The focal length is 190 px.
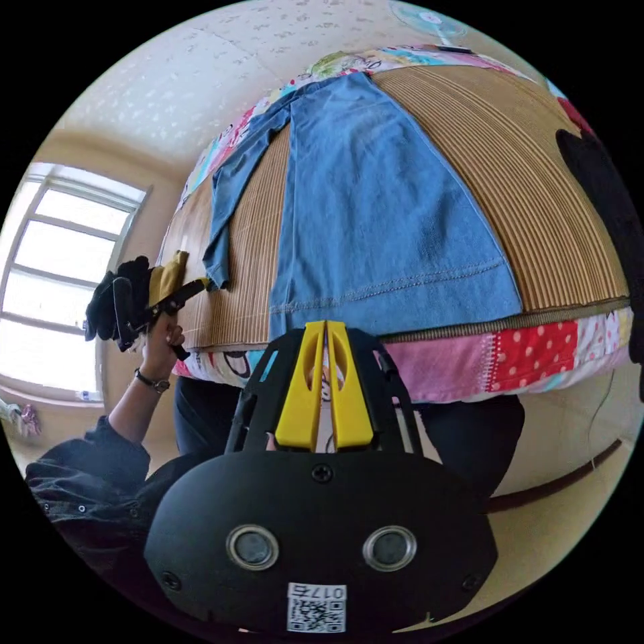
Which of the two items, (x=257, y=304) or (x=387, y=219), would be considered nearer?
(x=387, y=219)

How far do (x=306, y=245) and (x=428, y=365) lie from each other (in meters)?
0.206

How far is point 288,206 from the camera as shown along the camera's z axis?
27.6 cm

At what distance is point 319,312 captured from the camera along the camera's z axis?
209 millimetres

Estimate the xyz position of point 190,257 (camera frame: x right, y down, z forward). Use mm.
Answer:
(-423, -234, 504)

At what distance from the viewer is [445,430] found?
0.162m

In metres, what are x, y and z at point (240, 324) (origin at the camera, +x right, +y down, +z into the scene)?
(-0.126, -0.008, 0.284)

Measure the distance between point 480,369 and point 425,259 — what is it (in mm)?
113

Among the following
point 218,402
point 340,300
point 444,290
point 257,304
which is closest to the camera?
point 444,290

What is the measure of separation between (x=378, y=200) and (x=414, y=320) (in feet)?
0.498

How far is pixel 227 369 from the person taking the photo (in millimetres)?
304

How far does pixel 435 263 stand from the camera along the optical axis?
14.8 cm

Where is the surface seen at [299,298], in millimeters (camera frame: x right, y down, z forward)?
(-25, -37, 227)

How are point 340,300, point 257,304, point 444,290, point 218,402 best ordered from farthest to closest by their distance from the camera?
point 218,402, point 257,304, point 340,300, point 444,290

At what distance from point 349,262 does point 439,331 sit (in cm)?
11.9

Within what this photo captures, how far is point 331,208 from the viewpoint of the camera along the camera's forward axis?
22.8cm

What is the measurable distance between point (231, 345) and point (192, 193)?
104.6 centimetres

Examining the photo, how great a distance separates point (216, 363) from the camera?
31.8 centimetres

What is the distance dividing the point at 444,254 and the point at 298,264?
173 mm

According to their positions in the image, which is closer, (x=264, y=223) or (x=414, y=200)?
(x=414, y=200)

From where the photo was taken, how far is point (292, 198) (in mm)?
275

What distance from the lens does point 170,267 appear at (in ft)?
1.614
